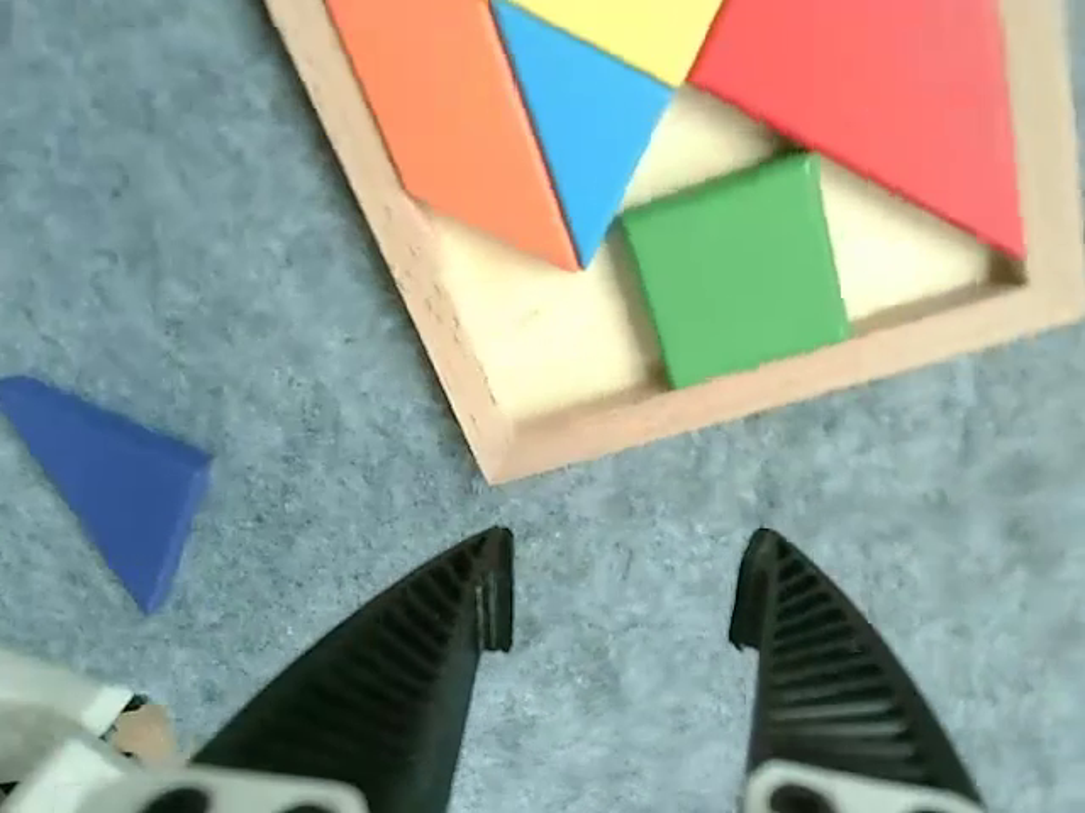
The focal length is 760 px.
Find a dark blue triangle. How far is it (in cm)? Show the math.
Location: (111, 483)
Opposite edges: (65, 502), (162, 434)
Size in the image = sqrt((162 - 65)^2 + (502 - 434)^2) = 118 px
Physical size: about 2.7 cm
Distance from the camera = focal length * physical size / size in the image = 760 * 2.7 / 118 = 17.4 cm
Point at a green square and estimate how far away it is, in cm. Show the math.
Location: (738, 266)
Opposite edges: (647, 300), (829, 241)
Size in the image = sqrt((829 - 647)^2 + (300 - 241)^2) = 191 px
Physical size: about 3.4 cm
Distance from the camera = focal length * physical size / size in the image = 760 * 3.4 / 191 = 13.5 cm
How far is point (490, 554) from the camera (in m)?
0.118
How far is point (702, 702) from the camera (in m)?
0.199
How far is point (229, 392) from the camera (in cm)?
16.7
